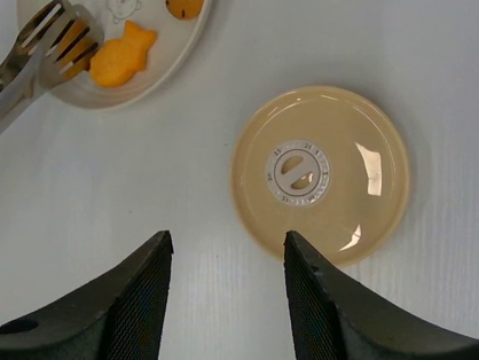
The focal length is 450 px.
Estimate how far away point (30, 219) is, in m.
0.416
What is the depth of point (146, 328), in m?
0.102
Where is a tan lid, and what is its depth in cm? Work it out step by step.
Pixel: (321, 164)
Endpoints: (231, 164), (408, 185)
Size in the image = √((408 - 231)² + (185 - 164)²) = 178 px
Actual size ≈ 11.4 cm
Depth = focal length · actual size / size in the image = 450 · 11.4 / 178 = 28.8 cm
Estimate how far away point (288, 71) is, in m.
0.303
